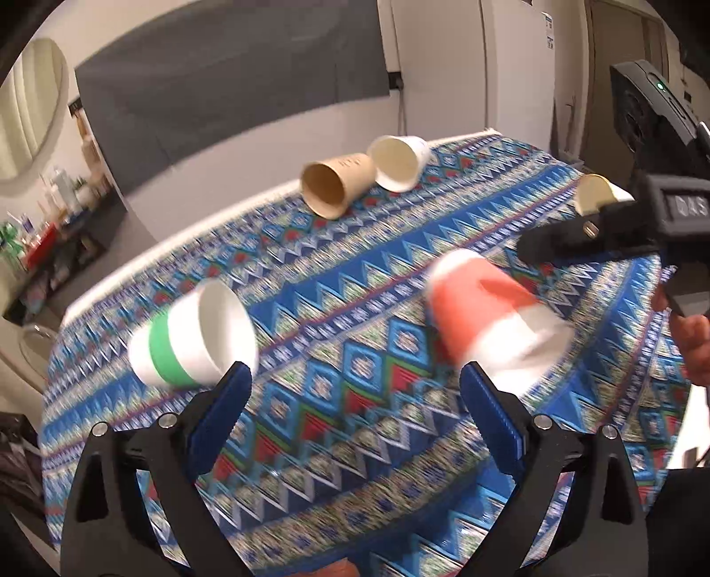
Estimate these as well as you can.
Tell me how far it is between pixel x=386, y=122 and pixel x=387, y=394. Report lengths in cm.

119.8 cm

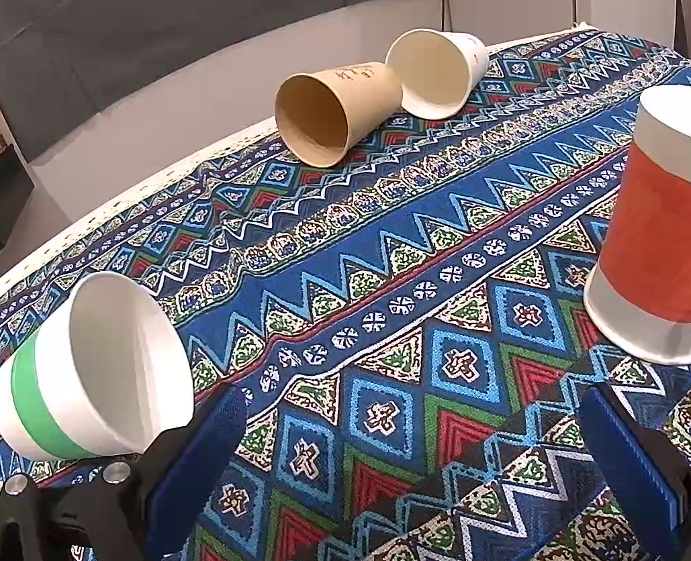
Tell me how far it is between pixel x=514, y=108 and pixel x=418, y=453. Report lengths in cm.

28.2 cm

